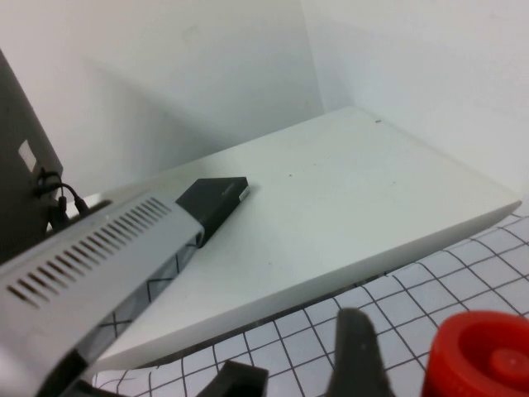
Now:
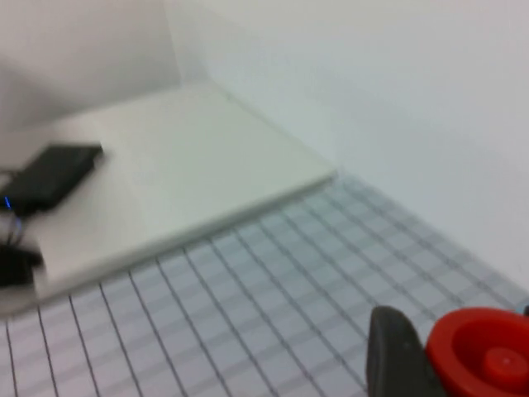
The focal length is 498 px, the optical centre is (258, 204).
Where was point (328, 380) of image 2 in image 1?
out of view
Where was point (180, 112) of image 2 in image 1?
[325, 141]
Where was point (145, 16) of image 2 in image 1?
[286, 49]
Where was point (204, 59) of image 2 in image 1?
[348, 83]
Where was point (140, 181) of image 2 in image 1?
[286, 215]
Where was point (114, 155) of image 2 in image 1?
[259, 188]
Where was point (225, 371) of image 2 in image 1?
out of view
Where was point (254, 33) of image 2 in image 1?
[405, 45]
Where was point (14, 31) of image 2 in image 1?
[165, 77]
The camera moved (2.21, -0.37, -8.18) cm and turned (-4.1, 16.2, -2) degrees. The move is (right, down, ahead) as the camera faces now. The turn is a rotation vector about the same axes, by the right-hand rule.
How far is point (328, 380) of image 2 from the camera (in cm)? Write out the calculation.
In image 1: out of view, so can't triangulate
Depth by eye ≈ 52.6 cm
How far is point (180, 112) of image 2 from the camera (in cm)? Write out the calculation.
In image 1: (325, 141)
Lens distortion: small
Corrected for the turn = (325, 141) rotated by (4.1, -16.2, 2) degrees = (186, 104)
Shift in y = 104 - 112 = -8 px, too small to triangulate
Depth by eye ≈ 114.2 cm
